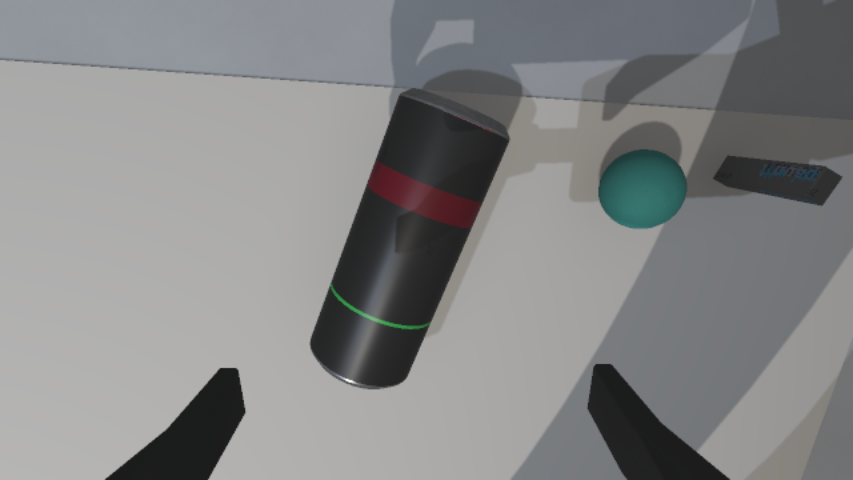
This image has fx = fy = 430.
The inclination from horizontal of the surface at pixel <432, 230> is 11 degrees.
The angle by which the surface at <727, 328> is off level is 0 degrees.
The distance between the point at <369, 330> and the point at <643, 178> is 6 inches.
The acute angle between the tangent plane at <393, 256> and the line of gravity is 77 degrees.
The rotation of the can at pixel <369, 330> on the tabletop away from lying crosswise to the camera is 68 degrees.
